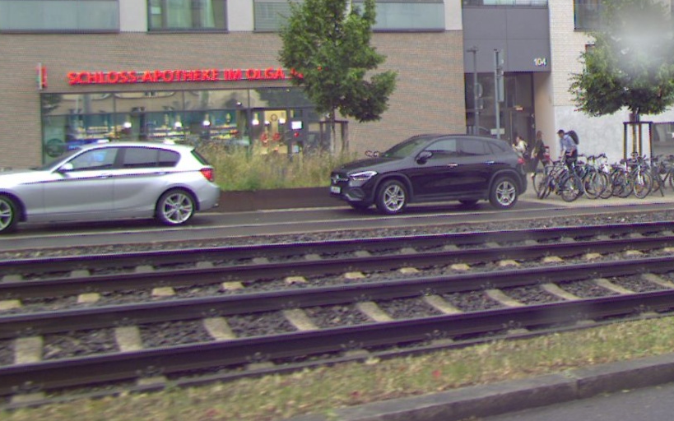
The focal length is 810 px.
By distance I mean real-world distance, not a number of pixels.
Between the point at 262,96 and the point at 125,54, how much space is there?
4528 millimetres

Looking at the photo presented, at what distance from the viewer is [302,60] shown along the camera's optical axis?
21.9 m

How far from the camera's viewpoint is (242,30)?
1129 inches

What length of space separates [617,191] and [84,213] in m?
12.9

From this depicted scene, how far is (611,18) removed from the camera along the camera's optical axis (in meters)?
23.2

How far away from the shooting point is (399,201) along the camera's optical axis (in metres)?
16.7

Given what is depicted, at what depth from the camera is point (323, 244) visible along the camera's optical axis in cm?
1076

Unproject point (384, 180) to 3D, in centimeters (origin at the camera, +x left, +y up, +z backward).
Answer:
(-100, 58, -1668)

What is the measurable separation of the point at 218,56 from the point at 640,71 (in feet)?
47.0

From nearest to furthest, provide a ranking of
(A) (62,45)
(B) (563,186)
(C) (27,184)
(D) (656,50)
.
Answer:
(C) (27,184), (B) (563,186), (D) (656,50), (A) (62,45)

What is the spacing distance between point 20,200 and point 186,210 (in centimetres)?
257

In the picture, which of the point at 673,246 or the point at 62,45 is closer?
the point at 673,246

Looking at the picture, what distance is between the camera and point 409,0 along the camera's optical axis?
2945cm

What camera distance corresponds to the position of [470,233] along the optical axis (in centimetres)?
1153

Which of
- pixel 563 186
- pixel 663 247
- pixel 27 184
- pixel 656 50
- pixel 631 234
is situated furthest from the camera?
pixel 656 50

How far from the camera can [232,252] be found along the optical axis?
34.3 feet

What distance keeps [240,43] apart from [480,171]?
1347 centimetres

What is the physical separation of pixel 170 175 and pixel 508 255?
24.1 feet

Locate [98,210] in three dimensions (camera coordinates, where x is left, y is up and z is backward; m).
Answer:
(3.92, 0.06, -14.81)

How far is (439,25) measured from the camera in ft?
97.4

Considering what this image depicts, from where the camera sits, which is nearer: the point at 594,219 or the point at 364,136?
the point at 594,219

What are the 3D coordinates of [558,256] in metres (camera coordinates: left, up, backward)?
(-2.66, -0.56, -9.58)
